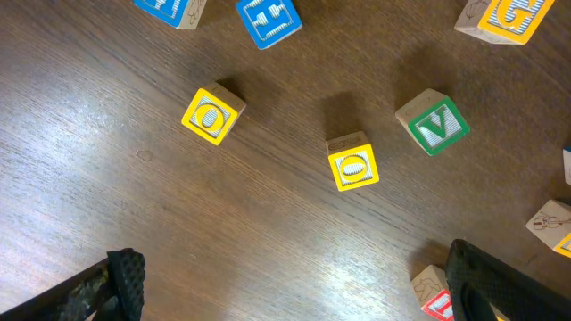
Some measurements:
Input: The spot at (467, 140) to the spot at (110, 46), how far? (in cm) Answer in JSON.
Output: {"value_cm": 27.9}
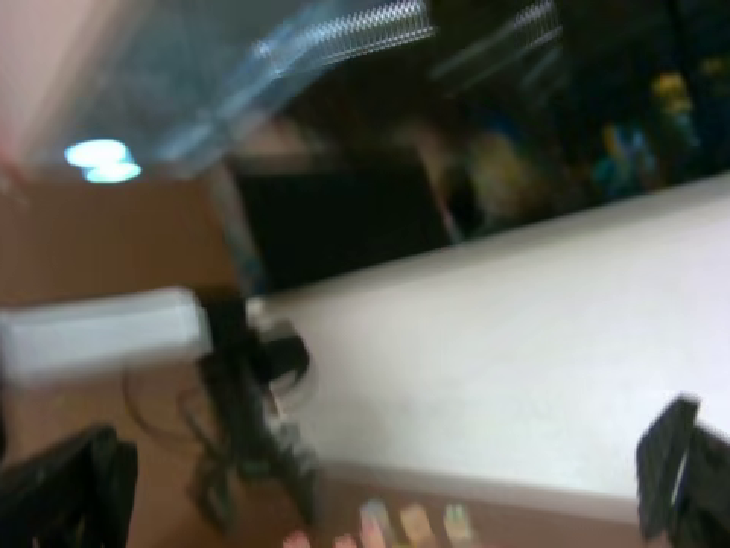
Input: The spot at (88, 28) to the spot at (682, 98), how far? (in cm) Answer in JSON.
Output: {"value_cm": 77.0}
